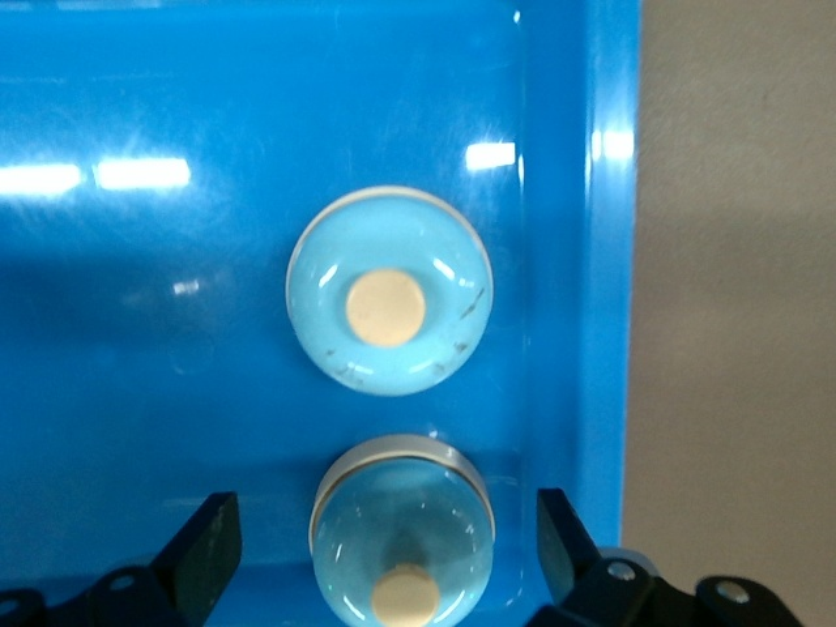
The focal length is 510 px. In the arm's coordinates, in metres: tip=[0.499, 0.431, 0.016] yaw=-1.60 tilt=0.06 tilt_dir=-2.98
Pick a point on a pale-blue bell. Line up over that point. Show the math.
Pale-blue bell: at (401, 529)
Where the gripper would land: (387, 499)
Gap right in the picture: about 0.005 m
Gap up in the picture: about 0.000 m
Picture right, in the arm's axes = (cos(yaw), sin(yaw)) = (cos(-1.60), sin(-1.60)) = (-0.029, -1.000)
Picture up, in the arm's axes = (-sin(yaw), cos(yaw)) = (1.000, -0.029)
Move = gap right * picture right + gap up * picture up = 0.005 * (-0.029, -1.000) + 0.000 * (1.000, -0.029) = (0.000, -0.005) m
New position = tip + move = (0.499, 0.431) + (0.000, -0.005) = (0.499, 0.426) m
Distance to move = sqrt(0.000^2 + (-0.005)^2) = 0.005 m
Lined up to begin with (within 0.02 m)? 0.005 < 0.02, so yes
